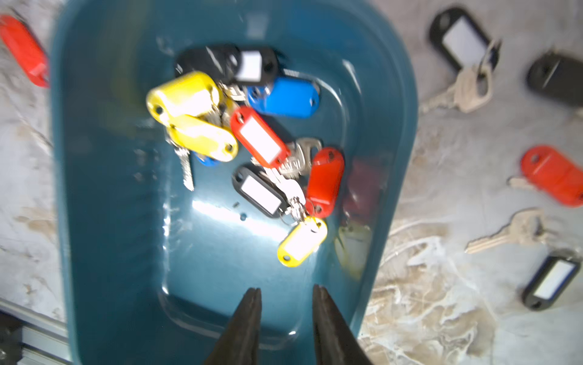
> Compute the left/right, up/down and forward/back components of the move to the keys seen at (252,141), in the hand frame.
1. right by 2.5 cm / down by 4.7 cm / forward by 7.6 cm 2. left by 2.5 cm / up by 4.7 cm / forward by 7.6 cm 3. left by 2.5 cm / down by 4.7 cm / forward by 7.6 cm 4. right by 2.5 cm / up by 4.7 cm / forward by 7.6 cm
2
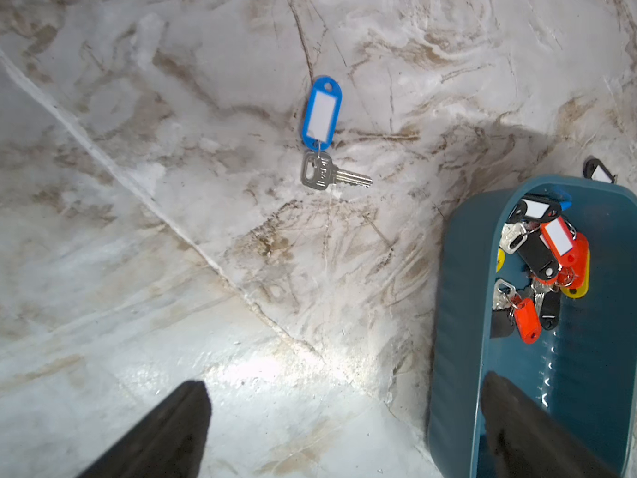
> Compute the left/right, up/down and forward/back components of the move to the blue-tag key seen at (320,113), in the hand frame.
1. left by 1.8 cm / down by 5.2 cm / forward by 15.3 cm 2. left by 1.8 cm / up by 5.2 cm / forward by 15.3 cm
2
